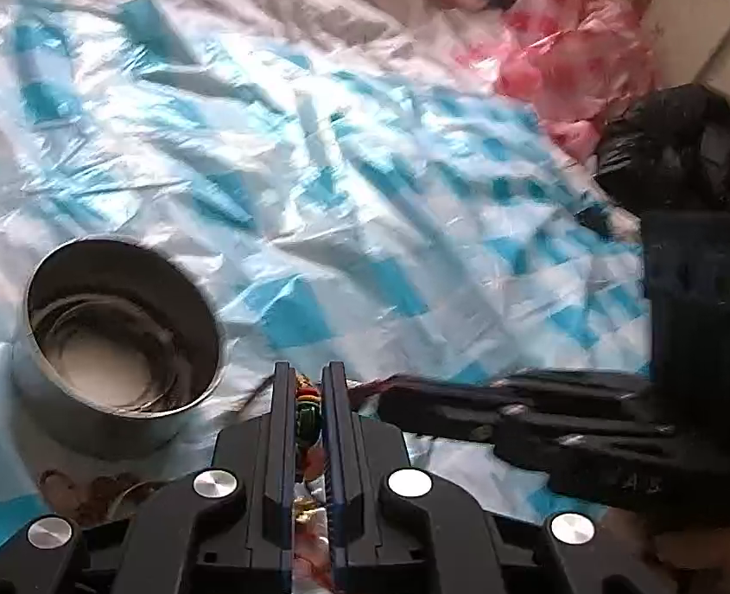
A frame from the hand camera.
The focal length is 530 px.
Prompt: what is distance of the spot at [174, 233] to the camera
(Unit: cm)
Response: approx. 32.9 cm

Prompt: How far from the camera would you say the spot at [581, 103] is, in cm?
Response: approx. 115.5 cm

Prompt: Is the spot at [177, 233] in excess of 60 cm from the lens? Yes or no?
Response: no

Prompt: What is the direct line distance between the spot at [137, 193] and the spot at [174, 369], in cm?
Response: approx. 14.1 cm

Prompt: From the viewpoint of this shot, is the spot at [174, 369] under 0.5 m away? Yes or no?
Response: yes

